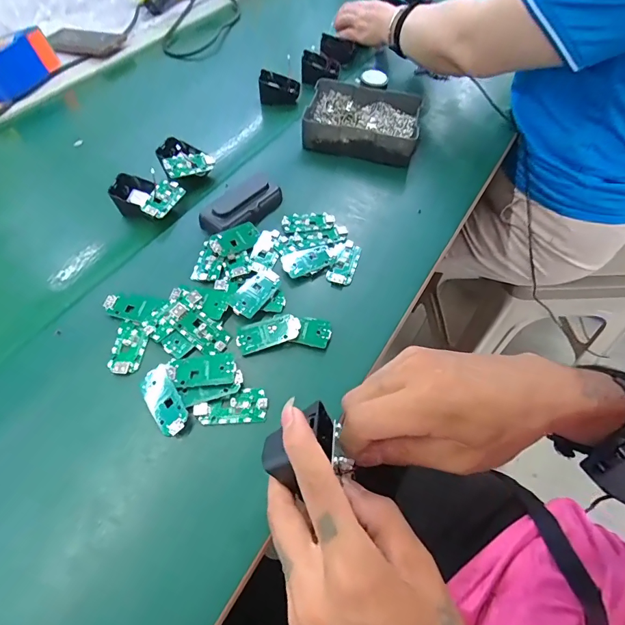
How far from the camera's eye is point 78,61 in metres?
0.74

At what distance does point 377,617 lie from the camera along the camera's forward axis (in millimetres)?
164

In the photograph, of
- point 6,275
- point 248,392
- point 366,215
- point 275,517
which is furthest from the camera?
point 6,275

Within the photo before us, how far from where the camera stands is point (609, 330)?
84.8cm

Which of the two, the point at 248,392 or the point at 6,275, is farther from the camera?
the point at 6,275

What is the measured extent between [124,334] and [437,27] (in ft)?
2.22

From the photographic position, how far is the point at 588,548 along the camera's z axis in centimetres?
38.0

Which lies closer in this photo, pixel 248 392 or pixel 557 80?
pixel 248 392

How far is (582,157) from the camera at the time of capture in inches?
22.81

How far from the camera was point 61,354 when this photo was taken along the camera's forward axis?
38.8 centimetres

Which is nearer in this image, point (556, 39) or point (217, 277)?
point (217, 277)

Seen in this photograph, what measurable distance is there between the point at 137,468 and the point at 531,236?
0.68 meters

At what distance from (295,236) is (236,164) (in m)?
0.18

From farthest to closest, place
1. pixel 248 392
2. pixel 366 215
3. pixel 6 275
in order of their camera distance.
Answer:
1. pixel 6 275
2. pixel 366 215
3. pixel 248 392

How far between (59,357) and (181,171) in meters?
0.27

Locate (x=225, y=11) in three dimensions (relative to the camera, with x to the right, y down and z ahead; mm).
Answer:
(-211, -729, 939)

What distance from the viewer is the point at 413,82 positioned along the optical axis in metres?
0.74

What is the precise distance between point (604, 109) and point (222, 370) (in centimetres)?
61.0

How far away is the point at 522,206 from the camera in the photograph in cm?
66.2

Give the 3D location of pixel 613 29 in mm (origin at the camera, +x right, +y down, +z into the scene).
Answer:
(351, -330, 453)

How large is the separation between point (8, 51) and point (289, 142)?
19.58 inches

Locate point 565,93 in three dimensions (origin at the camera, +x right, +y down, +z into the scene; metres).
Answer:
(0.352, -0.305, 0.540)

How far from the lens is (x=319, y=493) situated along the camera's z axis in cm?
18.6
